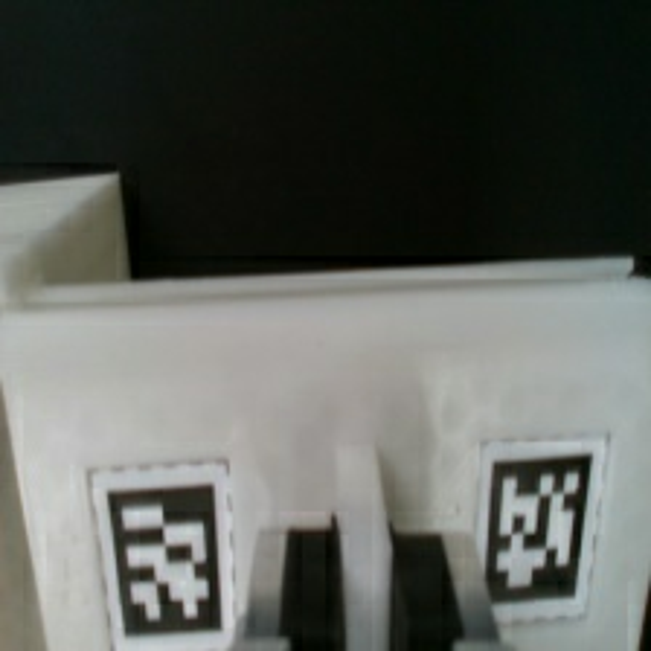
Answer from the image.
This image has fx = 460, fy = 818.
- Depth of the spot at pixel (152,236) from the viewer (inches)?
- approximately 5.4 inches
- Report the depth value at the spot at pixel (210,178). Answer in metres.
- approximately 0.136 metres
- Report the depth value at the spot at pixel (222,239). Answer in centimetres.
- approximately 13.9 centimetres
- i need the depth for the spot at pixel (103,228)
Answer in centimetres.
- approximately 13.0 centimetres
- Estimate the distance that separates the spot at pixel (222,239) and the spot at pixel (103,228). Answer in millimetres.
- approximately 33 millimetres
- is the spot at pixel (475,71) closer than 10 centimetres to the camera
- no
